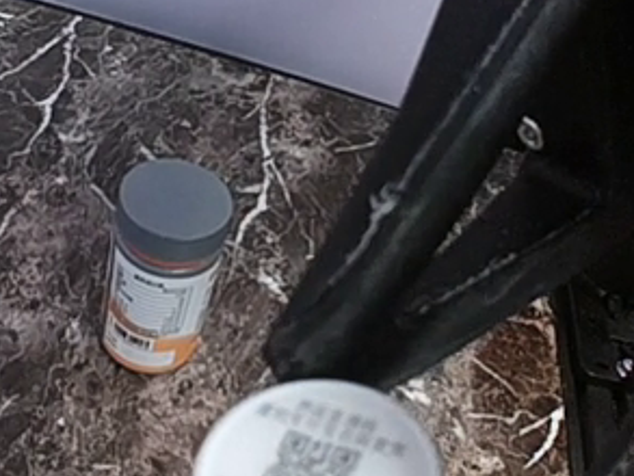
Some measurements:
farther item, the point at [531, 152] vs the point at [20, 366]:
point at [20, 366]
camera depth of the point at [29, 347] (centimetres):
37
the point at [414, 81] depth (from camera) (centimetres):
9
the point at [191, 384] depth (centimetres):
39
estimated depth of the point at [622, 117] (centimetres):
11
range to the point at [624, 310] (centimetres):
51
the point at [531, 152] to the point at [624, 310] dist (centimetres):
43
